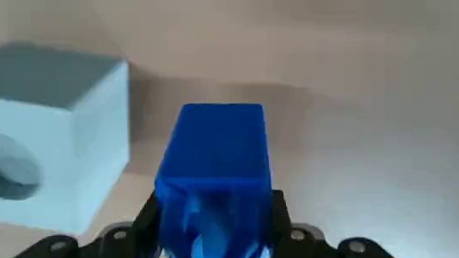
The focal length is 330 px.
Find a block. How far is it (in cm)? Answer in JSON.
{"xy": [47, 126], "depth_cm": 18.1}
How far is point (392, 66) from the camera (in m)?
0.227
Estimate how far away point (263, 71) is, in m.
0.236
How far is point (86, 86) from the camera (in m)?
0.204
